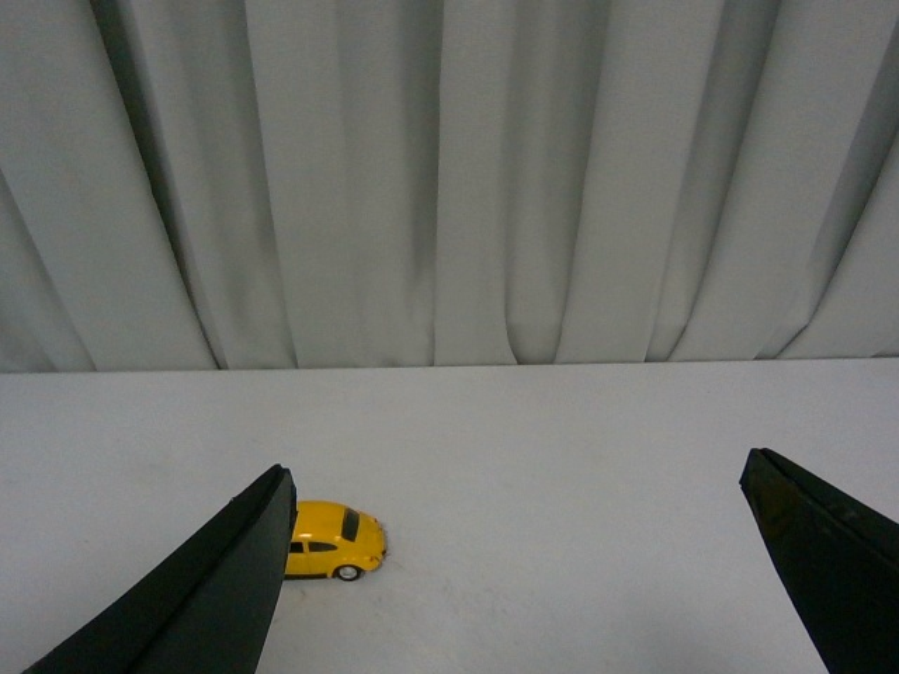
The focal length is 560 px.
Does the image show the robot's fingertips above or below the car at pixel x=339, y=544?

In the image, the robot's fingertips are above the car at pixel x=339, y=544.

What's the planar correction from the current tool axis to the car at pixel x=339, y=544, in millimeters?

Shift 80 mm to the left and 221 mm down.

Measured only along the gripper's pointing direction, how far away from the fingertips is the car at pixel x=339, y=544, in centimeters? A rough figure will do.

About 17 cm along the axis.

